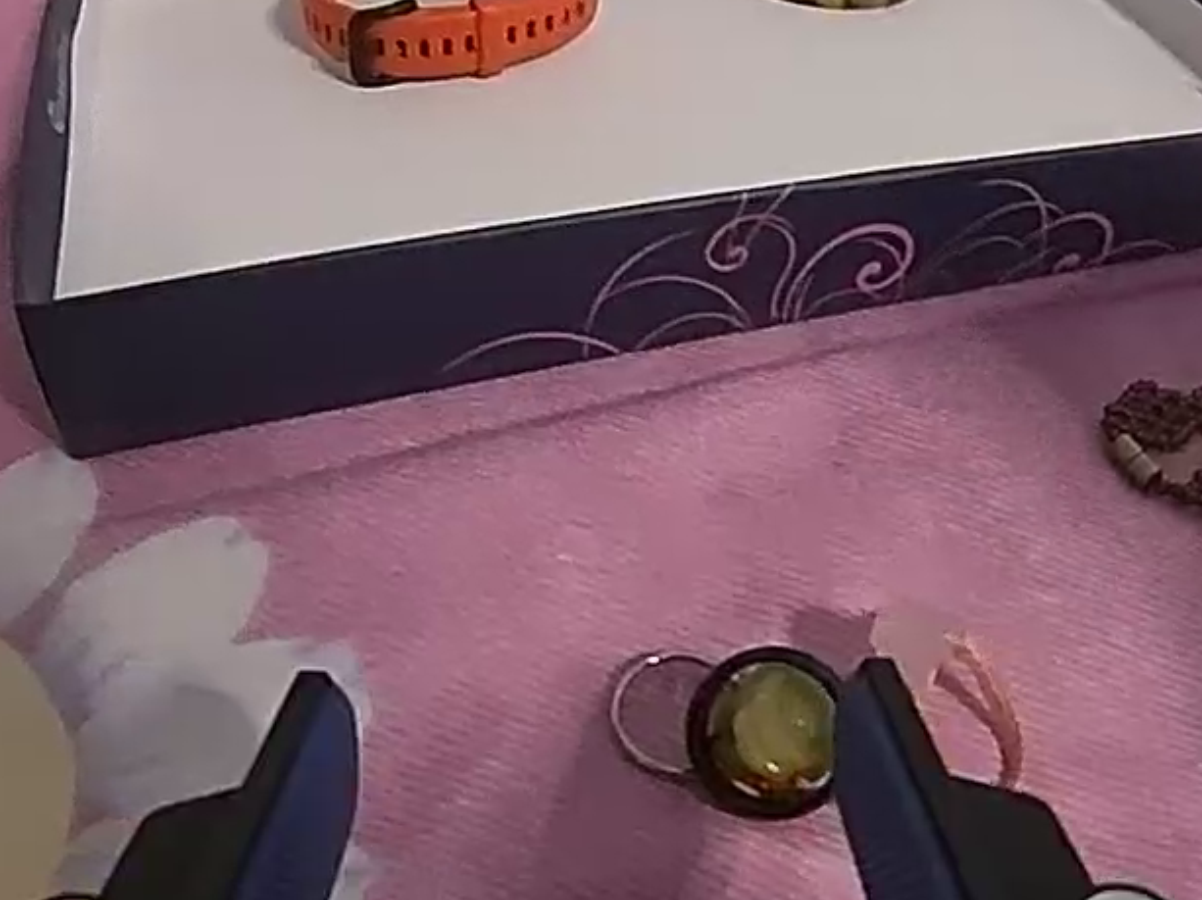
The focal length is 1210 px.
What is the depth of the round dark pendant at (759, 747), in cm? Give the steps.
True size ≈ 2.2 cm
Edge pixels: (752, 816), (770, 648)
Size in pixels = √((770 − 752)² + (816 − 648)²) = 169 px
Distance from the camera = focal length × true size / size in pixels = 1210 × 2.2 / 169 = 15.8 cm
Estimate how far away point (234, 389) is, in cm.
18.7
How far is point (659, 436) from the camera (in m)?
0.195
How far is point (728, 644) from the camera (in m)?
0.166
